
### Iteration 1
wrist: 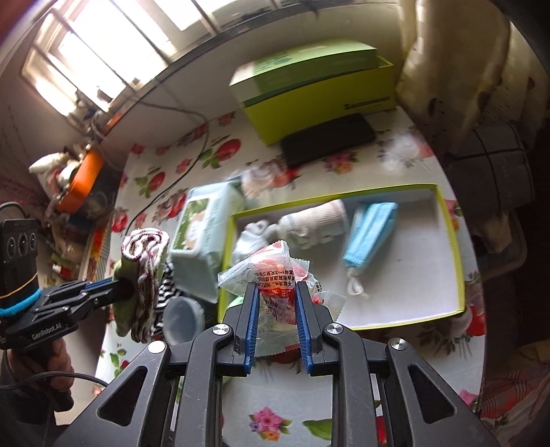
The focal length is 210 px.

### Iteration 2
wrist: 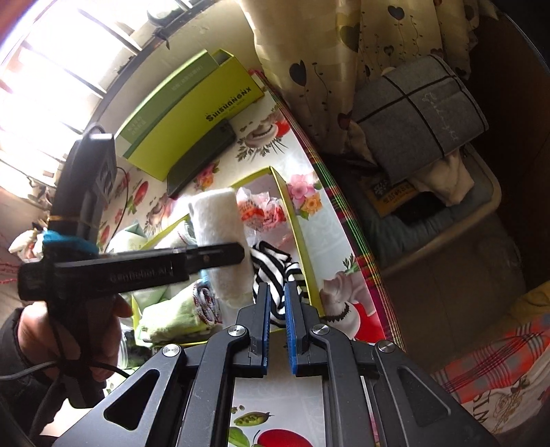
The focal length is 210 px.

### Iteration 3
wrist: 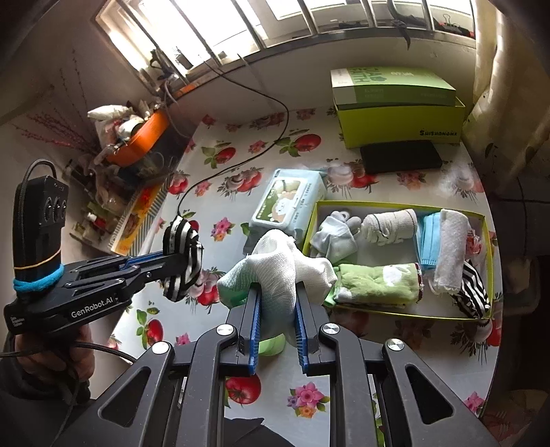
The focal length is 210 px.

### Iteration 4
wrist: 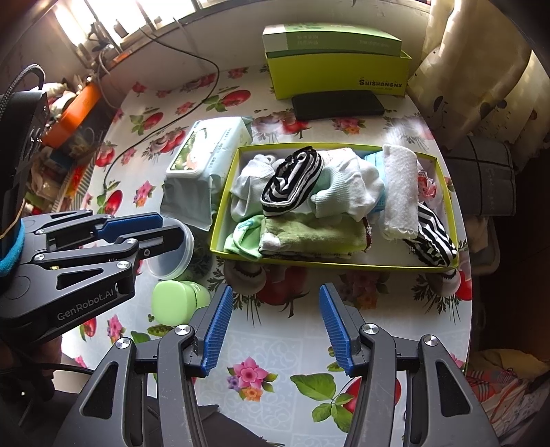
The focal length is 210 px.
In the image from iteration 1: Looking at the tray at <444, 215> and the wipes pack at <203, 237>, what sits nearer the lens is the tray.
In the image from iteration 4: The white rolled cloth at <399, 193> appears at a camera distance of 188 mm.
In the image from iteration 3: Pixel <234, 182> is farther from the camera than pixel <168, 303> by 93 mm.
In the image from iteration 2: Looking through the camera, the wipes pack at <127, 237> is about 302 mm away.
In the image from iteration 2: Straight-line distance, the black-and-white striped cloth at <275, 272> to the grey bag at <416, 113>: 440 mm.
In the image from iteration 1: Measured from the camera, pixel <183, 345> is 72 mm away.
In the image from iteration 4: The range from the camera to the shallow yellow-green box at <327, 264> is 199 mm.
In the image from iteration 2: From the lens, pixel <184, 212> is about 315 mm away.
